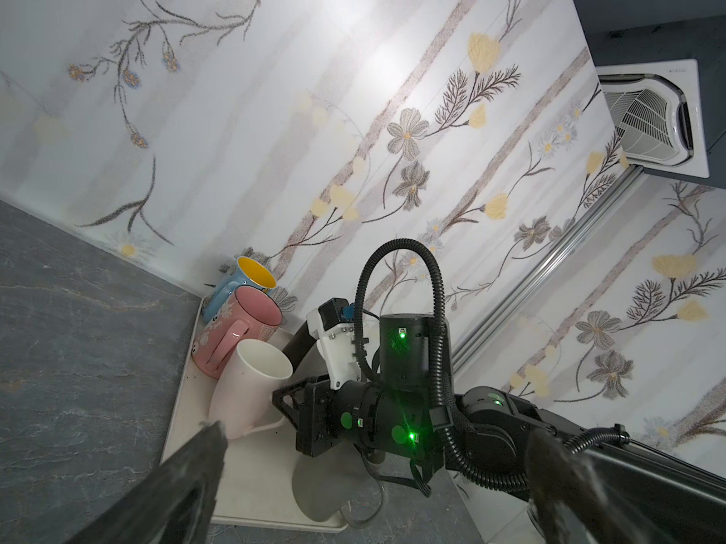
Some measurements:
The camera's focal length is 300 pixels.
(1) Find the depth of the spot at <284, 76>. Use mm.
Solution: 536 mm
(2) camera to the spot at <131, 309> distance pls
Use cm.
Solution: 46.8 cm
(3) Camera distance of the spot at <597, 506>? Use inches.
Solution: 2.5 in
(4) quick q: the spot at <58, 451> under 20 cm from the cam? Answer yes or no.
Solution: no
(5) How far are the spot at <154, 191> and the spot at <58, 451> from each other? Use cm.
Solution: 39.6 cm
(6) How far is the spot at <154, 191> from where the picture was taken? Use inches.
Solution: 21.6 in
